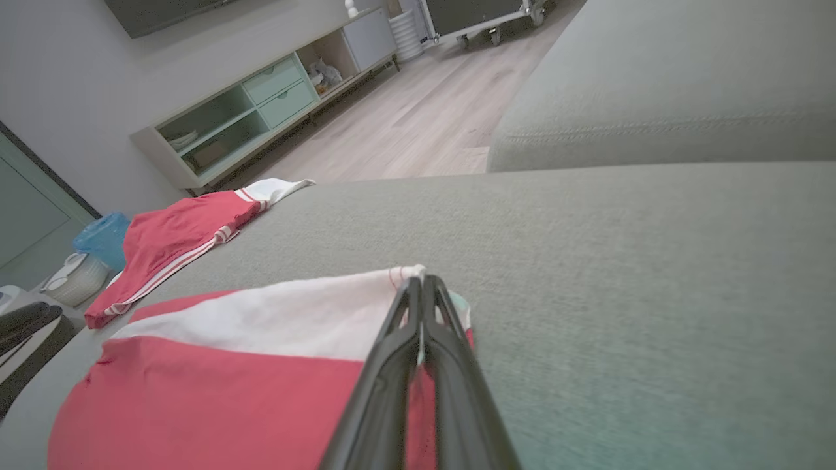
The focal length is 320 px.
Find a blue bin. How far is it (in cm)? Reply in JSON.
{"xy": [101, 237], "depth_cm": 148.3}
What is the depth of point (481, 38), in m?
2.567
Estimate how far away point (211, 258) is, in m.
0.398
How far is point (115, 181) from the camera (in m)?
1.703
